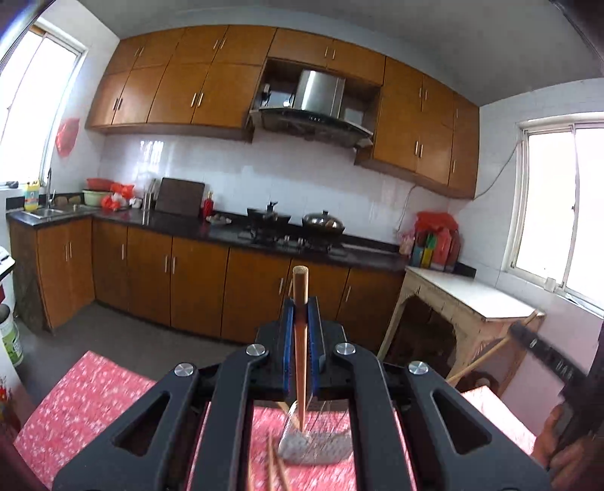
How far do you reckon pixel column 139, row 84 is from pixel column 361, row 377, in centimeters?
224.1cm.
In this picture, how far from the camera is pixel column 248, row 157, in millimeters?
1818mm.
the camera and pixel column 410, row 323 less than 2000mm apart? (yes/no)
Yes.
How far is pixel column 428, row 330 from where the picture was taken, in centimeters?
131.9cm.
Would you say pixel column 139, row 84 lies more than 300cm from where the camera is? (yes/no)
No.
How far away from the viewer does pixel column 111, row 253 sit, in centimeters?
127.3cm.
